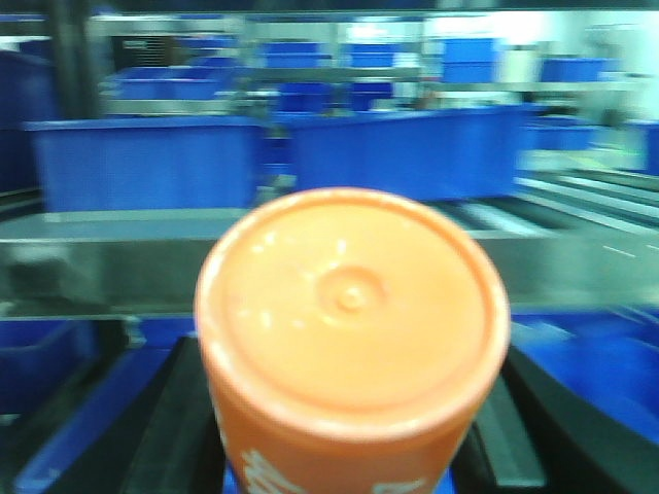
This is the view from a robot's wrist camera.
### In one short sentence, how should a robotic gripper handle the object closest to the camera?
It should grip the object around its sides with gentle, even pressure and keep it steady.

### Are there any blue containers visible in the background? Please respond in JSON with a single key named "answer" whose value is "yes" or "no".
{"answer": "yes"}

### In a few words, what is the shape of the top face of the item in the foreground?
Round, like a disc.

### Distance of the spot at (350, 310) from the lens?
Approximately 8 cm

